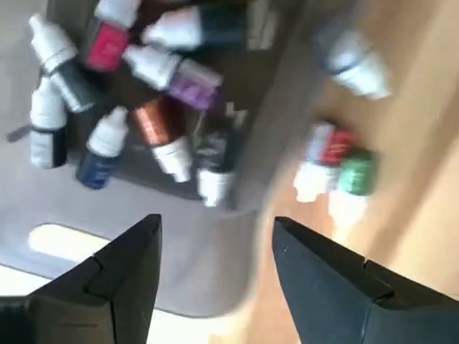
Move the end effector until it points at the pale sticker — how far in each direction, sideways and vertical (centimeters)? Digits only. Use signs: + is right and up.
[-10.0, -6.4]

I need the approach-axis distance from the fingertips to the pale sticker. In centimeters, please. Digits only.
10.2

